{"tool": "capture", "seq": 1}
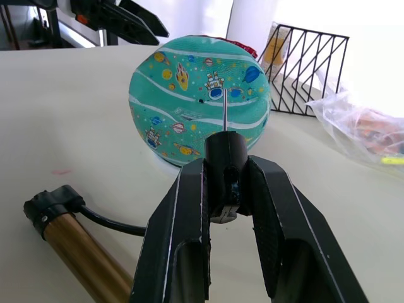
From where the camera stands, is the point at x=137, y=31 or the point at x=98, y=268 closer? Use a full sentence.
Measured from the camera, the closer of the point at x=137, y=31 and the point at x=98, y=268 is the point at x=98, y=268.
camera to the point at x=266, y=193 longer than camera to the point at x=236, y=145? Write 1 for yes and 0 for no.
0
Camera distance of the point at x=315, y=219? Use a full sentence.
The range from the camera to the point at x=315, y=219 is 2.6 inches.
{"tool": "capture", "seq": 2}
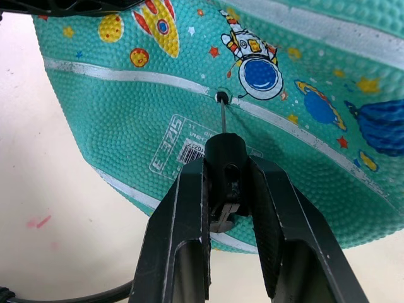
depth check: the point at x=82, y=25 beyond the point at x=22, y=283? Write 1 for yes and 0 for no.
0
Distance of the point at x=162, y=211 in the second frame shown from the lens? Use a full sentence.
From where the picture was taken, the point at x=162, y=211 in the second frame shown is about 2.7 inches away.
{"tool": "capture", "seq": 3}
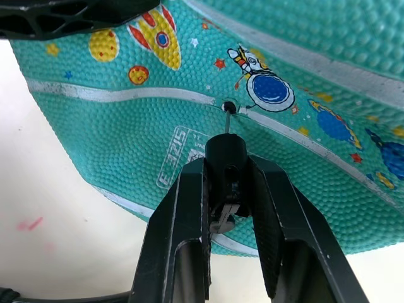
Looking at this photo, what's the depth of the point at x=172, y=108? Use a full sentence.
The point at x=172, y=108 has a depth from the camera of 5.0 inches.
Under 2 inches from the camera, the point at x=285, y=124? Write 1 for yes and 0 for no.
0
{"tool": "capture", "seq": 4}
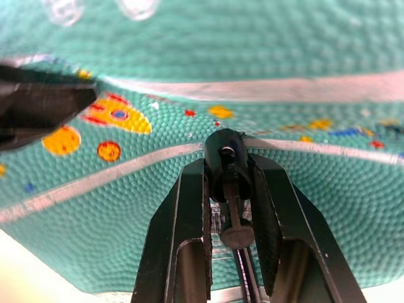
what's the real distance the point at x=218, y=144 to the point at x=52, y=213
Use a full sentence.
The straight-line distance between the point at x=218, y=144 and the point at x=52, y=213 is 2.8 inches.
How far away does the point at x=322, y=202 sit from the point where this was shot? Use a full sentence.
The range from the camera to the point at x=322, y=202 is 3.8 inches.
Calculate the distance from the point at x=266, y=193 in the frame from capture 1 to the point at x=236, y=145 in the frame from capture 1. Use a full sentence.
Going straight from the point at x=266, y=193 in the frame from capture 1 to the point at x=236, y=145 in the frame from capture 1 covers 1.1 inches.
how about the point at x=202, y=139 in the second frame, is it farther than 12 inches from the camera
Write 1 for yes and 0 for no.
0
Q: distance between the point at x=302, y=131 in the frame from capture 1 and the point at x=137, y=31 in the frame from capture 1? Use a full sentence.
The Euclidean distance from the point at x=302, y=131 in the frame from capture 1 to the point at x=137, y=31 in the frame from capture 1 measures 12.6 inches.
